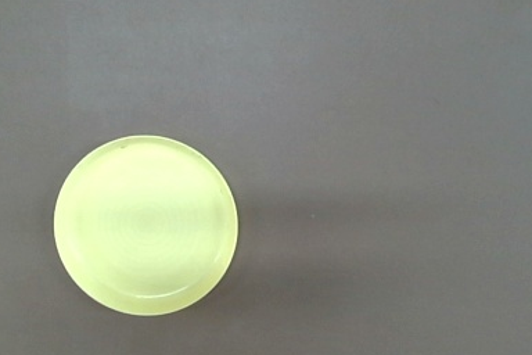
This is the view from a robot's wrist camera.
| the yellow plate at (146, 226) distance from lens (cm) | 55.7 |
| the yellow plate at (146, 226) span across (cm) | 18.9 |
